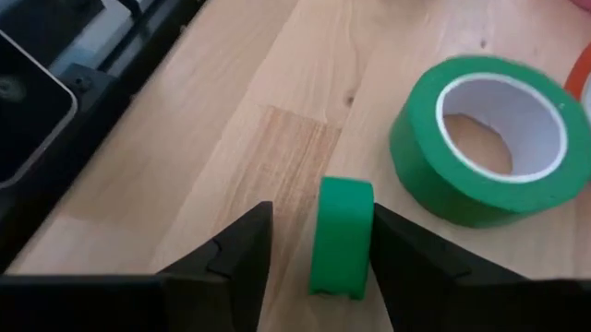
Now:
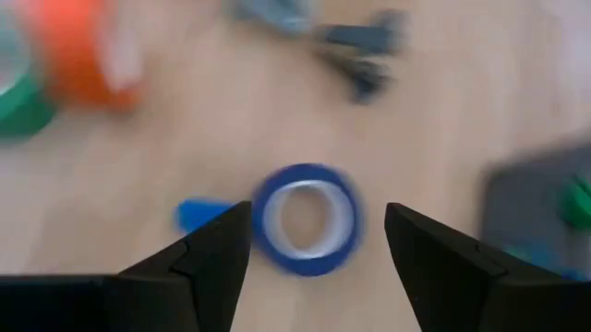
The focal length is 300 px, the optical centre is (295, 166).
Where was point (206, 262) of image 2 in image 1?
on the gripper
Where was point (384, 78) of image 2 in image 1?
out of view
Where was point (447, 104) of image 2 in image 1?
out of view
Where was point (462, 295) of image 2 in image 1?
on the gripper
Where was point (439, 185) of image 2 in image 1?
out of view
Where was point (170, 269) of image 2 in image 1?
on the gripper
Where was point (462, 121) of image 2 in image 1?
out of view
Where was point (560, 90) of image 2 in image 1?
out of view
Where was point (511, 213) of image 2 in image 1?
out of view
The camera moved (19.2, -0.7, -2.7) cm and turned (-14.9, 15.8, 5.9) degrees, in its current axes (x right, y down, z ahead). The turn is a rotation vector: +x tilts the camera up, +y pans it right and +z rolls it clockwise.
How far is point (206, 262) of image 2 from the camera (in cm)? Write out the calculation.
Same point in image 1: it moves with the camera, so can't triangulate
Depth ~ 6.5 cm
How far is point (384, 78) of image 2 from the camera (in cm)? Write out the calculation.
Same point in image 1: out of view, so can't triangulate
Depth ~ 21.1 cm
